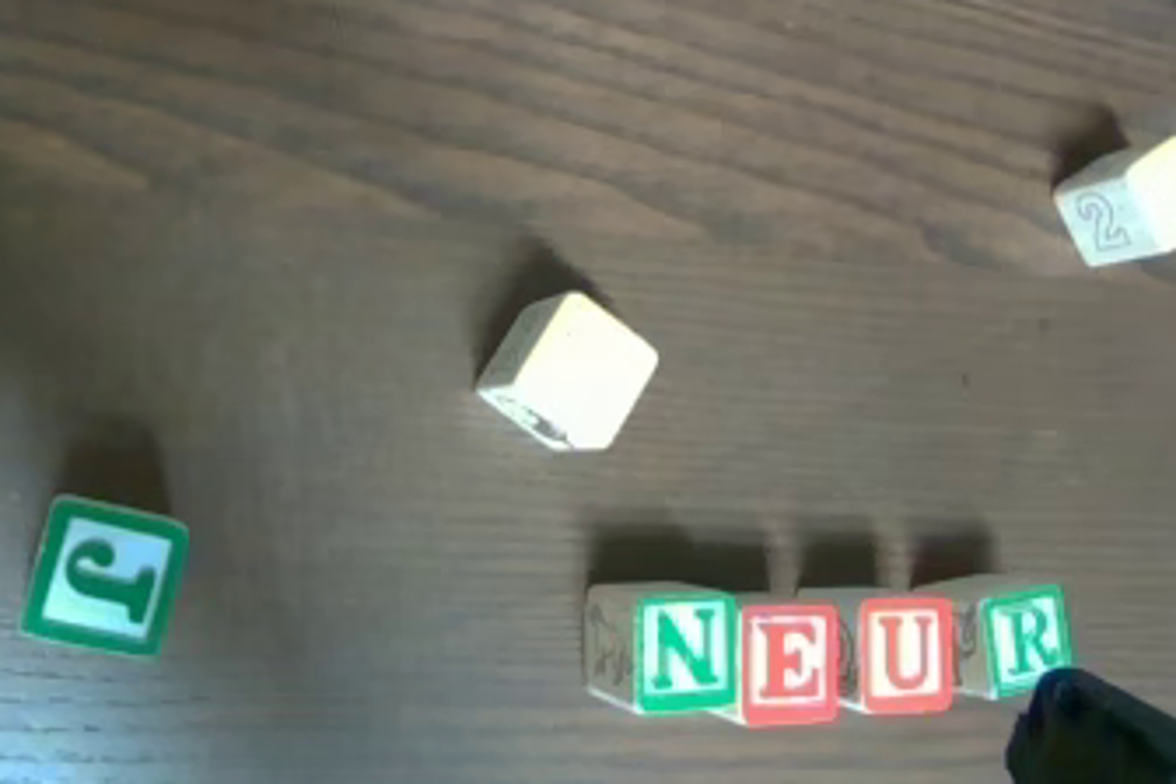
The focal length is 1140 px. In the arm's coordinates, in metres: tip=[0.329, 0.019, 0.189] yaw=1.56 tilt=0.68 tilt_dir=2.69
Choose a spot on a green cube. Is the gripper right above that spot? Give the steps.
Green cube: at (110, 558)
Going straight down, the gripper lands at: (183, 579)
Error right in the image ≈ -0.019 m
Error up in the image ≈ 0.007 m
Image right, in the arm's axes = (cos(yaw), sin(yaw)) = (cos(1.56), sin(1.56)) = (0.011, 1.000)
Image up, in the arm's axes = (-sin(yaw), cos(yaw)) = (-1.000, 0.011)
Move = error right · image right + error up · image up = -0.019 · (0.011, 1.000) + 0.007 · (-1.000, 0.011) = (-0.007, -0.019) m
New position = tip + move = (0.329, 0.019) + (-0.007, -0.019) = (0.322, 0.000) m
Distance to move = √((-0.007)² + (-0.019)²) = 0.02025 m
Lined up (within 0.02 m)? 0.02025 ≥ 0.02, so no
